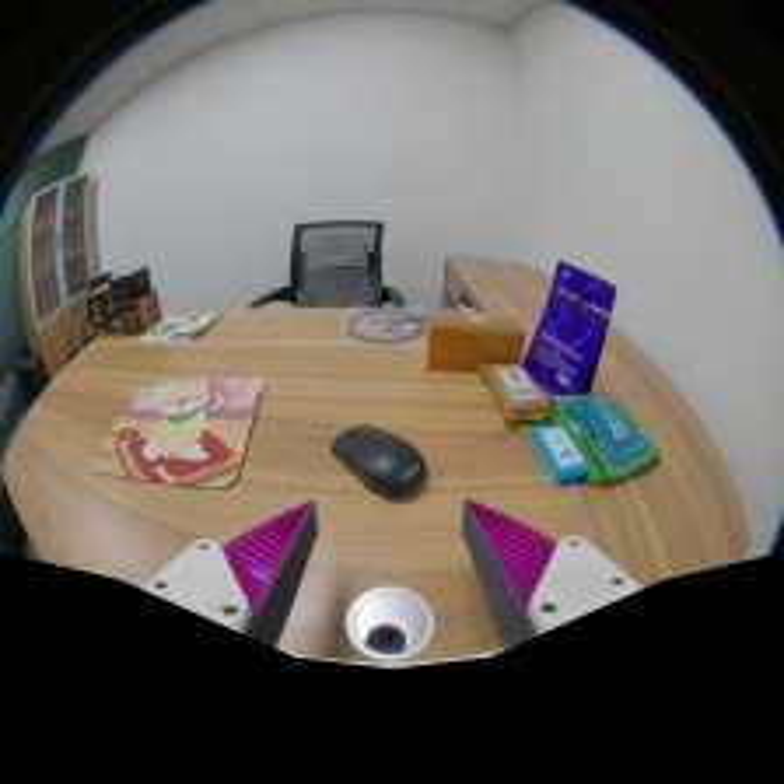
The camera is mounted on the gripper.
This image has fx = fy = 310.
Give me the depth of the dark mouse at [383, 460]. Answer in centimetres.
29.1

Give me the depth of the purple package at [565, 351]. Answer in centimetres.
40.9

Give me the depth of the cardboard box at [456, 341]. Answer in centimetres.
45.0

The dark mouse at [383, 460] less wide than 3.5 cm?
no

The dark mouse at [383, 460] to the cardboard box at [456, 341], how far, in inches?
9.3

